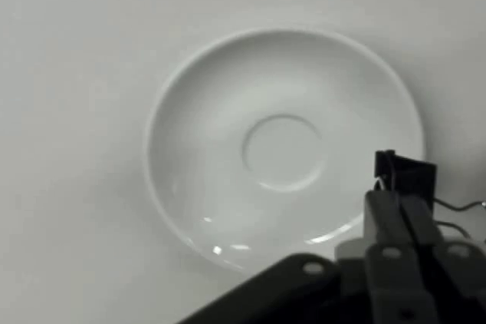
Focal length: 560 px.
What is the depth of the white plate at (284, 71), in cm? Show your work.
Actual span ≈ 11.5 cm
Opposite edges: (188, 246), (359, 45)
Apparent span = √((359 - 188)² + (246 - 45)²) = 264 px
Depth = focal length · actual span / apparent span = 560 · 11.5 / 264 = 24.4 cm
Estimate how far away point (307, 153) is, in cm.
25.0
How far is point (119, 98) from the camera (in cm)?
24.2
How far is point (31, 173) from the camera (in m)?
0.258
